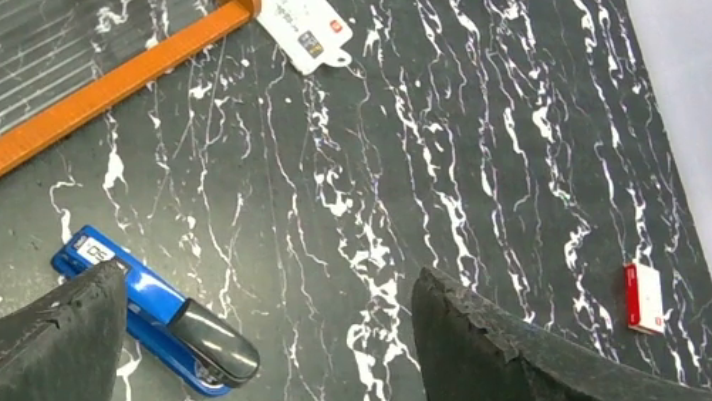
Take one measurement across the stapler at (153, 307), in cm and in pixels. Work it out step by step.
True size ≈ 14.3 cm
Opposite edges: (71, 236), (242, 383)
Size in the image = √((242 − 71)² + (383 − 236)²) = 225 px
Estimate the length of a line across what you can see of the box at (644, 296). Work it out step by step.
True size ≈ 7.3 cm
Opposite edges: (643, 264), (646, 331)
Size in the image = √((646 − 643)² + (331 − 264)²) = 67 px
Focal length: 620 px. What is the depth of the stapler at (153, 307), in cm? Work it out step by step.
Depth = focal length × true size ÷ size in the image = 620 × 14.3 ÷ 225 = 39.4 cm
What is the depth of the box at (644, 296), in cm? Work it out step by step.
Depth = focal length × true size ÷ size in the image = 620 × 7.3 ÷ 67 = 67.6 cm
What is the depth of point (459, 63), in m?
0.650
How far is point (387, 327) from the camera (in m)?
0.515
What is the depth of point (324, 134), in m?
0.544
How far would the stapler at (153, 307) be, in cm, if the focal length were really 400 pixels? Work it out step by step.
Depth = focal length × true size ÷ size in the image = 400 × 14.3 ÷ 225 = 25.4 cm
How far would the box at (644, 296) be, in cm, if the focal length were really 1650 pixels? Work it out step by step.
Depth = focal length × true size ÷ size in the image = 1650 × 7.3 ÷ 67 = 179.8 cm
